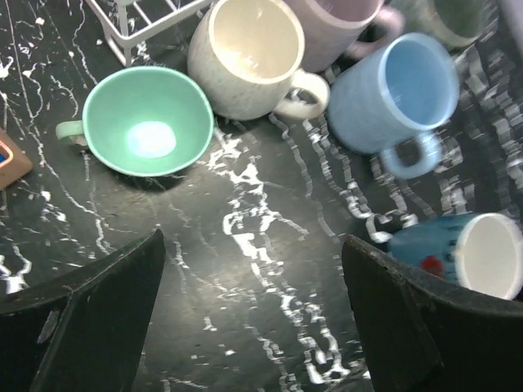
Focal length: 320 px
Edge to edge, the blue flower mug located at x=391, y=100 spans 10.6 cm.
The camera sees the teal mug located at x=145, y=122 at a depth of 29.2 cm.
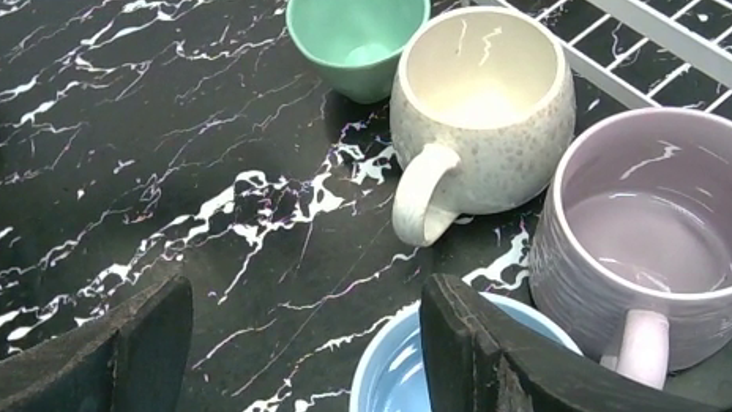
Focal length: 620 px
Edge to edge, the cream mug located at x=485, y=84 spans 8.8 cm.
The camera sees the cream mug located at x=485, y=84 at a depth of 33.1 cm.
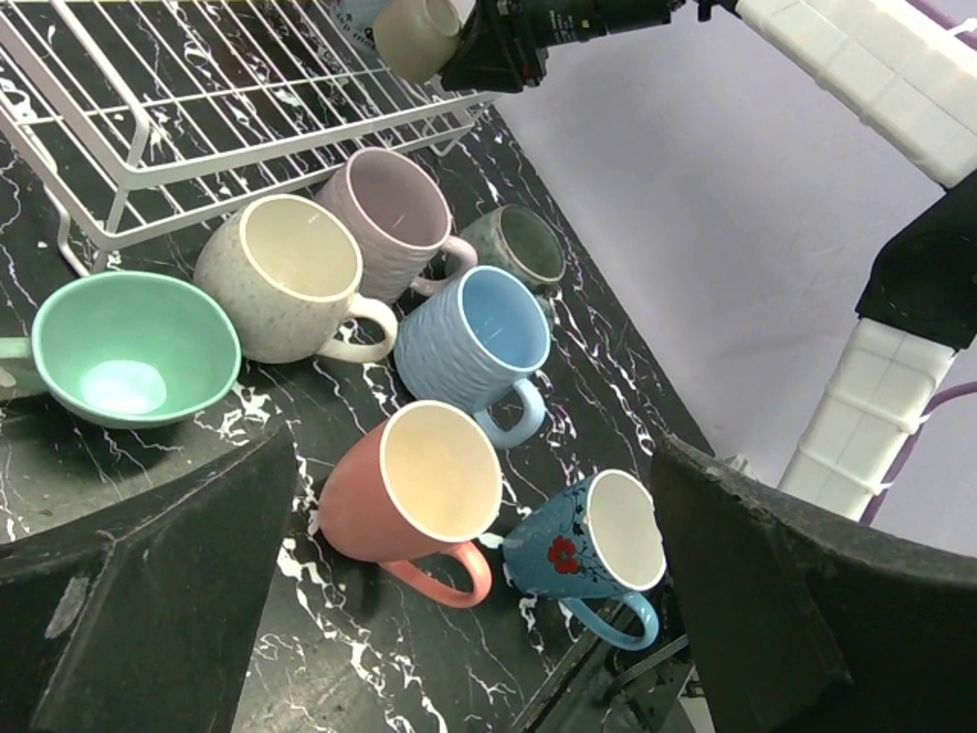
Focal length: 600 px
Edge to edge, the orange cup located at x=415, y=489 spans 9.0 cm.
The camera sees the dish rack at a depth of 47.2 cm.
